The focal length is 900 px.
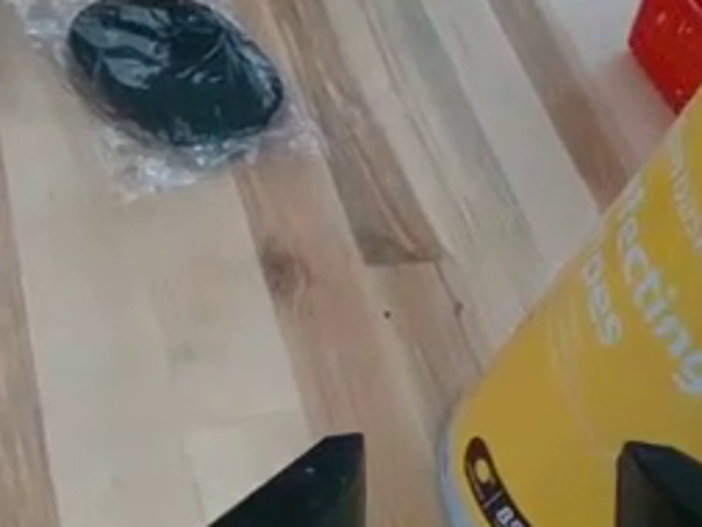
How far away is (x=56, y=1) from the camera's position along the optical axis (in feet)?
1.350

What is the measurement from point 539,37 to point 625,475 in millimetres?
441

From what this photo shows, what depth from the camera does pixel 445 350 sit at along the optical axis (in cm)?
35.7

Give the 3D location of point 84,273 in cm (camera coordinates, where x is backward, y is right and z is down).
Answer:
(-33.2, -9.6, 0.4)

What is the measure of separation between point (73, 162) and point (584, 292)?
8.50 inches

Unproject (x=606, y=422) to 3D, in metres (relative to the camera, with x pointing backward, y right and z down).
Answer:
(-0.230, 0.067, 0.042)

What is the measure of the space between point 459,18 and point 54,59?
0.216 meters

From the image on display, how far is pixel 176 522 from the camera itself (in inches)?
11.28

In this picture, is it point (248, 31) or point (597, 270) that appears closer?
point (597, 270)

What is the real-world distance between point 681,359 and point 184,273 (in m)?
0.199

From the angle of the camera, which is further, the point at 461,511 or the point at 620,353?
the point at 461,511

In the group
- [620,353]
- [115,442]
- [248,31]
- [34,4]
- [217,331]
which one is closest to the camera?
[620,353]

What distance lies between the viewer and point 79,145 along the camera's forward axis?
36.6 centimetres

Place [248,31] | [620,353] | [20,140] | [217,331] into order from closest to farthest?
[620,353] → [217,331] → [20,140] → [248,31]

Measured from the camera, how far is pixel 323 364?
33.8 centimetres

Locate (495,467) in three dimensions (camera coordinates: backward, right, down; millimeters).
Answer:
(-280, 46, 65)

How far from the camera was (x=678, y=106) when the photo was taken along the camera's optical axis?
19.51 inches

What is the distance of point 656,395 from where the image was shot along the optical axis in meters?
0.212

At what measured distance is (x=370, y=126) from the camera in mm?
422

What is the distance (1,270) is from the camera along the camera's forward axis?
32.3 centimetres

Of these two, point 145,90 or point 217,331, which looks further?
point 145,90

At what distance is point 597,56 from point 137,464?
0.354 meters

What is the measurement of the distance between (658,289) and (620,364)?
0.025 m
